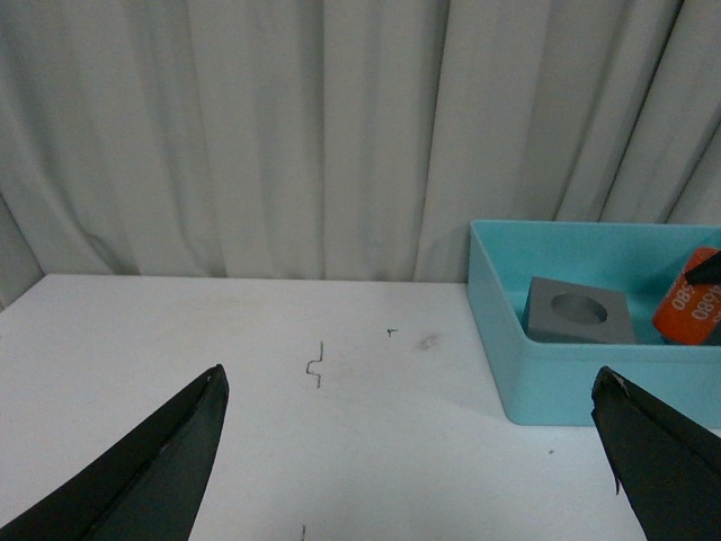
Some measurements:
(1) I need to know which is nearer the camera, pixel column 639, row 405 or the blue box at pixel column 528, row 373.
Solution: pixel column 639, row 405
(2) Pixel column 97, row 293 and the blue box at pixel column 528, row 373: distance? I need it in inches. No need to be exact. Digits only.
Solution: 21
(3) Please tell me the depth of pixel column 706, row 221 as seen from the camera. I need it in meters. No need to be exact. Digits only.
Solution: 0.55
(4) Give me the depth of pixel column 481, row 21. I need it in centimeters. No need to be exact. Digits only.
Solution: 41
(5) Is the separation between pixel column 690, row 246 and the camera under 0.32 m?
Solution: No
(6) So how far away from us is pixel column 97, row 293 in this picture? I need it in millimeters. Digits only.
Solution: 583
